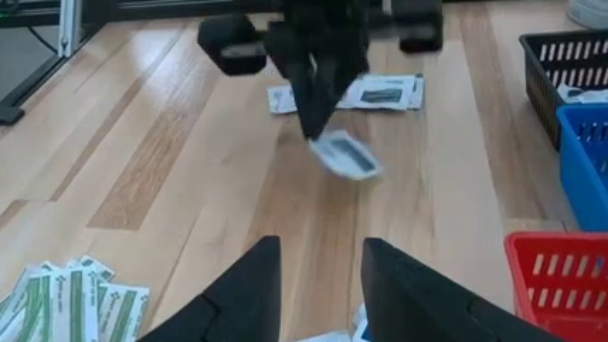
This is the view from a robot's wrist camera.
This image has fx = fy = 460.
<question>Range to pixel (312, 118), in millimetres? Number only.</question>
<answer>342</answer>
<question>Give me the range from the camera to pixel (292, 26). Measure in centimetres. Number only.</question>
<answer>33.7</answer>
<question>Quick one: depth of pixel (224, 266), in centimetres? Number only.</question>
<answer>31.2</answer>
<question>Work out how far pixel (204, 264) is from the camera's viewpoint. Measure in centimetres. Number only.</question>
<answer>31.5</answer>
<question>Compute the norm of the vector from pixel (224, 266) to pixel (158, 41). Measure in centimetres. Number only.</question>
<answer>40.8</answer>
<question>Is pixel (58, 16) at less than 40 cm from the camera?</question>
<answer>No.</answer>
